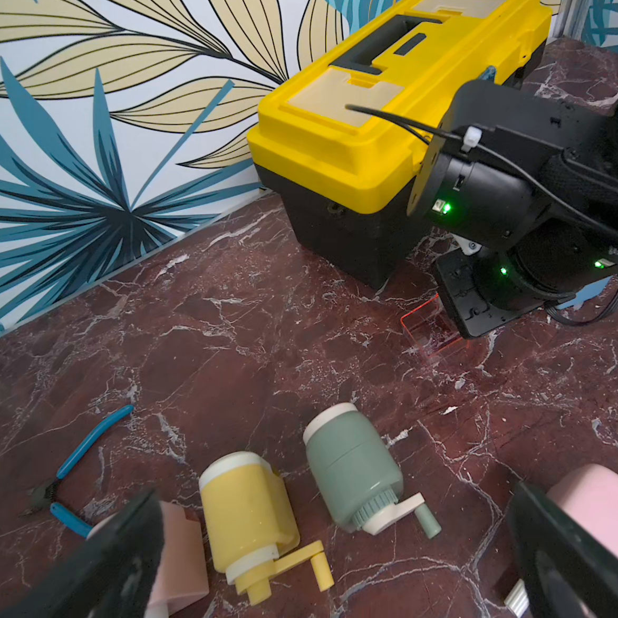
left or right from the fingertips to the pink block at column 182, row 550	Left.
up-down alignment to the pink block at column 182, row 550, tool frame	Down: 192mm.
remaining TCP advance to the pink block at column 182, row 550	97mm.
